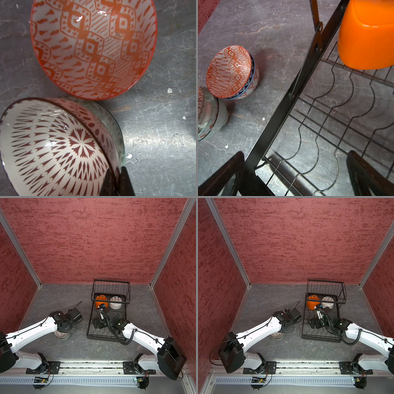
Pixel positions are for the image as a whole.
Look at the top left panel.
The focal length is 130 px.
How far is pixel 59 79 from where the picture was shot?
139 millimetres

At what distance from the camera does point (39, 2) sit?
12.9cm

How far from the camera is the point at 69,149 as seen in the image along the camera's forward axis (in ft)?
0.494

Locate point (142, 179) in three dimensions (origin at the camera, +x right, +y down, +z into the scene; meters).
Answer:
(0.075, 0.127, 0.198)

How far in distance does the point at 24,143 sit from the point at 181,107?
0.658 ft

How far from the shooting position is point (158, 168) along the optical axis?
0.189m

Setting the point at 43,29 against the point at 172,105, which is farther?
the point at 172,105

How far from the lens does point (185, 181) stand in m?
0.180

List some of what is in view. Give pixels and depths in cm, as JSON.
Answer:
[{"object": "maroon-patterned bowl", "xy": [58, 146], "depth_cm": 15.1}]

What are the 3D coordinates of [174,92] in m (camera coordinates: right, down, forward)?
(0.111, -0.007, 0.169)

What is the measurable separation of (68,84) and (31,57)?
4.84 inches

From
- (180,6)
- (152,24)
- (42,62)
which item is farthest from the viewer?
(180,6)

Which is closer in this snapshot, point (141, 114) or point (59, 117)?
point (59, 117)

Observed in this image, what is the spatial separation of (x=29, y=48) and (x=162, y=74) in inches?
8.22

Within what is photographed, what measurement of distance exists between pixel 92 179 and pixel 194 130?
156 millimetres

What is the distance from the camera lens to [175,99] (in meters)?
0.170

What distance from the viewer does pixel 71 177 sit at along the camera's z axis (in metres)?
0.143

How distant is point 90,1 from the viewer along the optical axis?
0.148 metres
